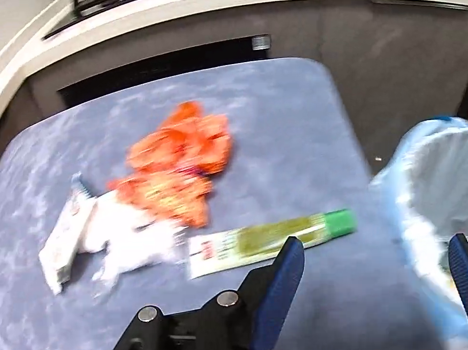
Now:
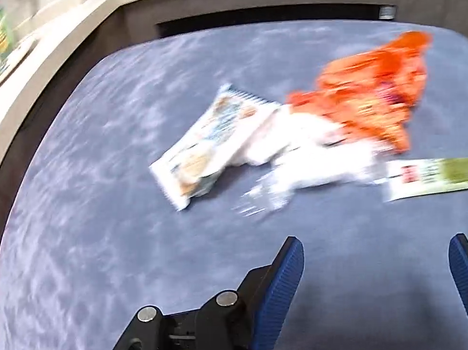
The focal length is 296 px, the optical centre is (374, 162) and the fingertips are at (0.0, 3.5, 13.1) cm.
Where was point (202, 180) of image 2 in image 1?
[62, 270]
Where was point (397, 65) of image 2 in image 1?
[188, 136]
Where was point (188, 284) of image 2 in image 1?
out of view
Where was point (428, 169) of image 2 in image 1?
[224, 244]
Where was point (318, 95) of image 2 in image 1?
[121, 185]
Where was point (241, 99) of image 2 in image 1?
[78, 192]
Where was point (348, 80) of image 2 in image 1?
[149, 160]
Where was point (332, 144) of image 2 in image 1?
[142, 227]
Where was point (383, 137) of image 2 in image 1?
[177, 217]
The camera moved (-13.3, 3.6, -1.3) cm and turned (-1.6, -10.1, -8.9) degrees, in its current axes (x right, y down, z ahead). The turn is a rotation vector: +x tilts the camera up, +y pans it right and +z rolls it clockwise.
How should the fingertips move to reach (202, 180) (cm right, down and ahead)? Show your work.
Match in image 1: (62, 270)
Lens distortion: too large to triangulate
Depth ≈ 19.2 cm
Right of the camera ≈ -12.7 cm
Down from the camera ≈ 1.3 cm
Offset = (right, down, depth) - fingertips = (-12.7, 1.3, 19.2) - (0.0, 3.5, 13.1) = (-12.7, -2.2, 6.1) cm
Between the fingers? no
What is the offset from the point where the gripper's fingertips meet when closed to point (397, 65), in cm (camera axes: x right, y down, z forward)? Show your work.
Match in image 1: (188, 136)
Lens distortion: too large to triangulate
Depth ≈ 24.8 cm
Right of the camera ≈ 2.0 cm
Down from the camera ≈ -8.5 cm
Offset = (right, down, depth) - fingertips = (2.0, -8.5, 24.8) - (0.0, 3.5, 13.1) = (2.0, -12.0, 11.7) cm
Between the fingers? no
